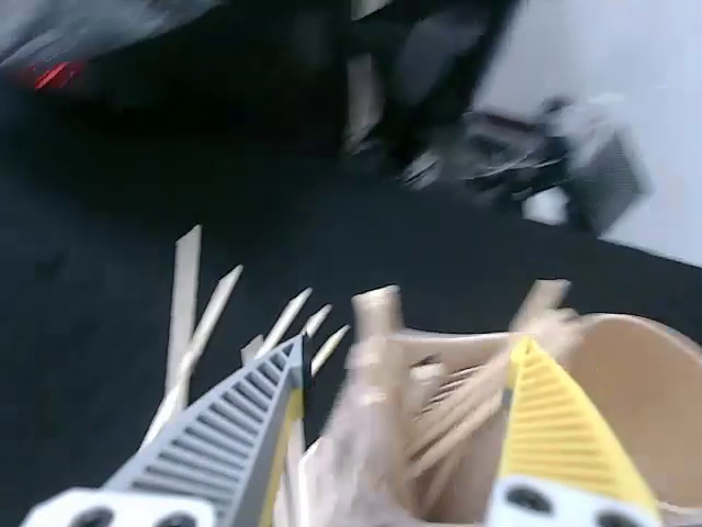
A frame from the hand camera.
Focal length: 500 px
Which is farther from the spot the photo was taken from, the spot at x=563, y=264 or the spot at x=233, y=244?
The spot at x=563, y=264.
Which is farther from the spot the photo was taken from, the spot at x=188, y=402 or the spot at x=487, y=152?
The spot at x=487, y=152.
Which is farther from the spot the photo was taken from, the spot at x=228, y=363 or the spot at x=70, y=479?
The spot at x=228, y=363.
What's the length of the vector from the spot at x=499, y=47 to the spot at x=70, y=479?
Around 63.7 inches.
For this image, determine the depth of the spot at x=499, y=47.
Around 61.0 inches.
